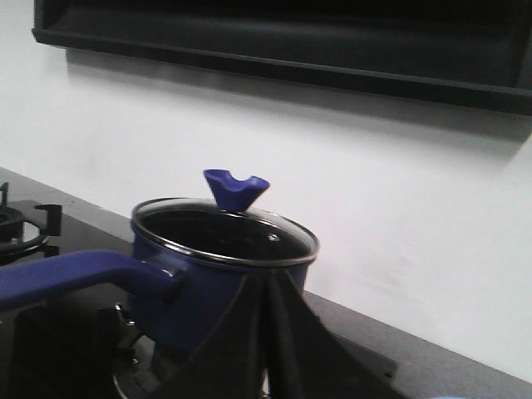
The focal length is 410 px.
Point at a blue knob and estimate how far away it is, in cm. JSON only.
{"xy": [234, 189], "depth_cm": 34.8}
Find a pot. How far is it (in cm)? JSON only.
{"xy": [195, 291], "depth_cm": 29.8}
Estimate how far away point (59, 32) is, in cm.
78.6
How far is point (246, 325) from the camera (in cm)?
8.3
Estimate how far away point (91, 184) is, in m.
0.873
